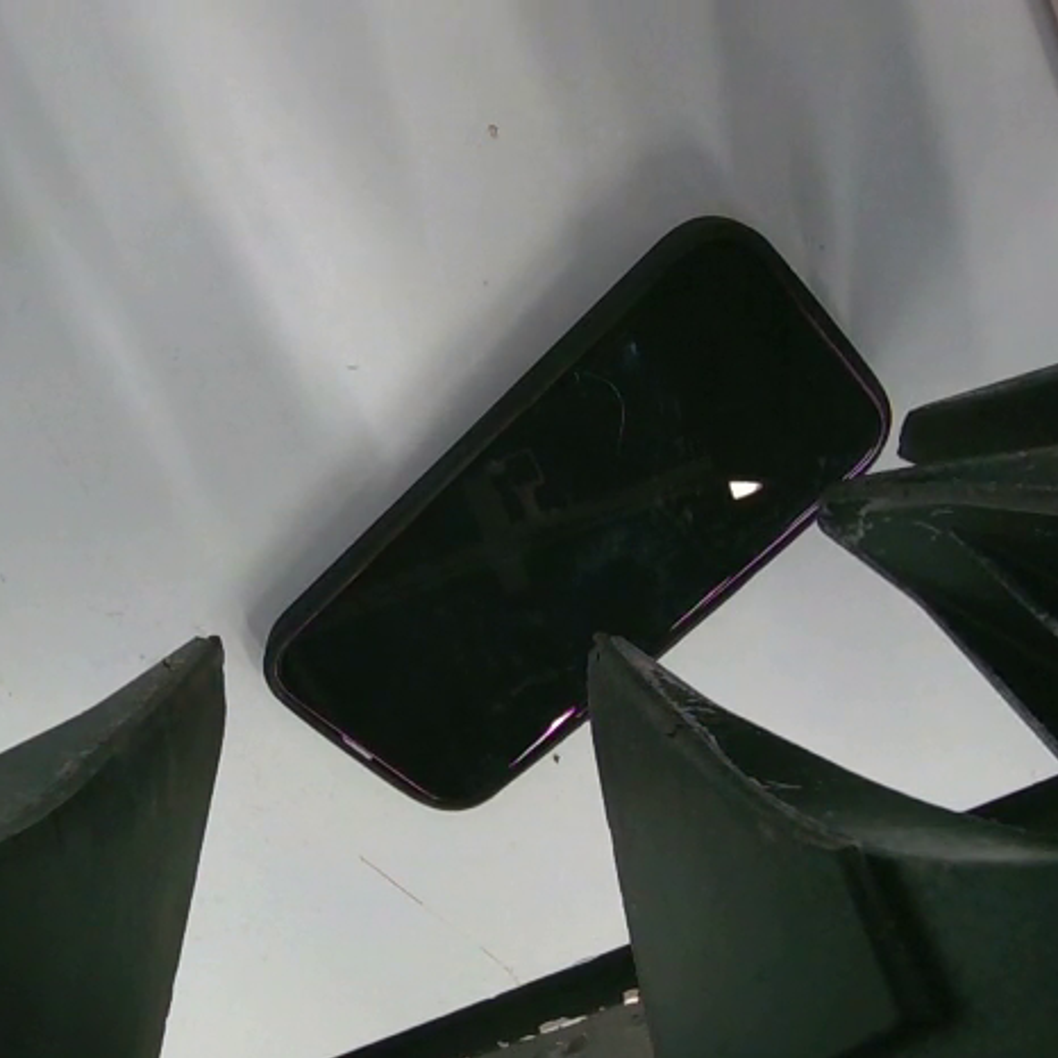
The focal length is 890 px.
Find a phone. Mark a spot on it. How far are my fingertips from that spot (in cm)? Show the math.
Where the fingertips would meet: at (400, 649), depth ≈ 14.9 cm
Phone: at (591, 500), depth ≈ 20.4 cm
Ahead = object depth - fingertip depth = 20.4 - 14.9 = 5.5 cm
Right of the fingertips ≈ 4.3 cm
Down from the fingertips ≈ -2.8 cm
Distance = √(ahead² + right² + down²) = √(5.5² + 4.3² + (-2.8)²) = 7.5 cm
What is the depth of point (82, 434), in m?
0.198
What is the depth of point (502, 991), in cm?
27.6
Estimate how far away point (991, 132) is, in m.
0.189
